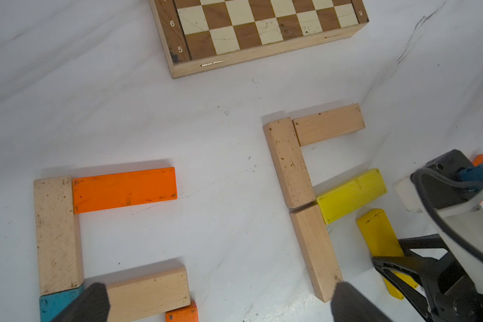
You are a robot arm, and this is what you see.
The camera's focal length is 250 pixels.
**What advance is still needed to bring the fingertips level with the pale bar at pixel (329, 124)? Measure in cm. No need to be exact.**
20 cm

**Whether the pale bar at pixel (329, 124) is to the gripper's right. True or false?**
true

